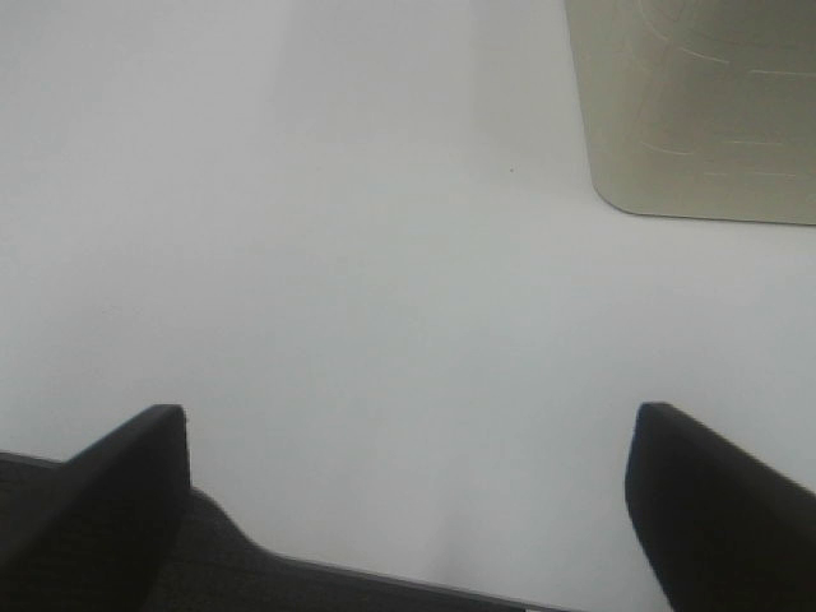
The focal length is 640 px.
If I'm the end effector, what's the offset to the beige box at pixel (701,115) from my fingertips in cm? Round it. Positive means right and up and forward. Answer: (16, 3, 25)
